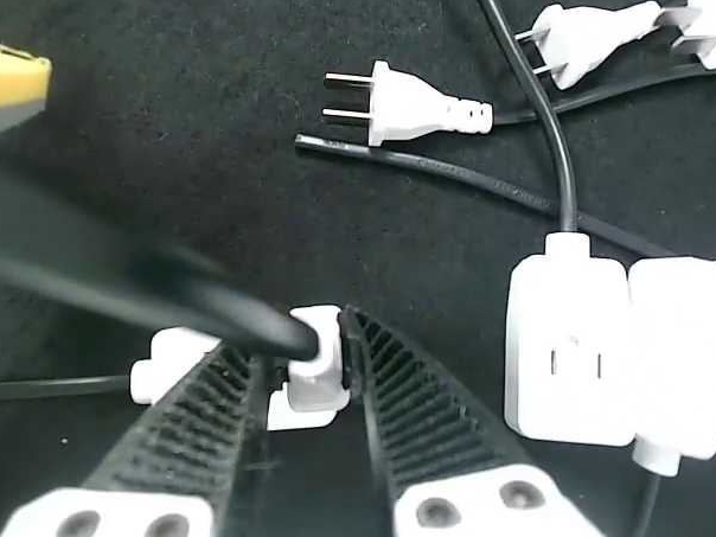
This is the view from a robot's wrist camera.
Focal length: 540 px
**Calculate the distance from the desk at 161,132 to the loose two-prong plug at 411,106. Answer in millimetres.**
79 mm

**Using depth, how far is the white plug at 323,334 from the outlet socket at 569,357 (millimetres)?**
65 mm

**From the camera's point of view, is the white plug at 323,334 more than 70 mm away?**
yep

**Report the depth value at point 32,90. Answer in millimetres.**
125 mm

**Estimate the camera's range to the loose two-prong plug at 411,106. Answer in millimetres.**
162 mm

**Tell me if the outlet socket at 569,357 is farther away than the desk at 161,132.**
nope

**What is the distance between the camera and point 472,275 (millimetres)?**
164 mm

